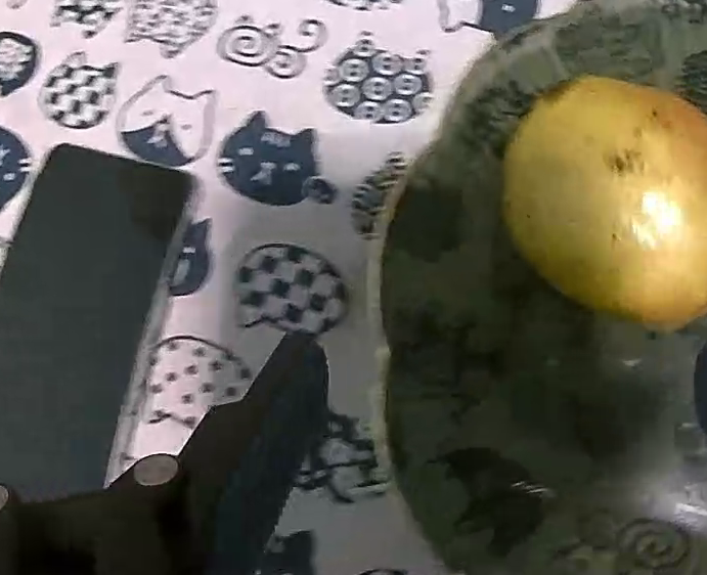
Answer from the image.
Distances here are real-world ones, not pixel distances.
Query: Let me check the distance from point <354, 324> to point <162, 314>. Roughly is fine. Write numbers in words.
Result: Three inches.
Query: Let me check the distance from point <362, 370> to point <528, 153>. Roughly is fine. Write numbers in words.
Result: Four inches.
Query: Let me check the distance from point <473, 453> to point <54, 316>. Roughly is fine. Write numbers in words.
Result: Six inches.
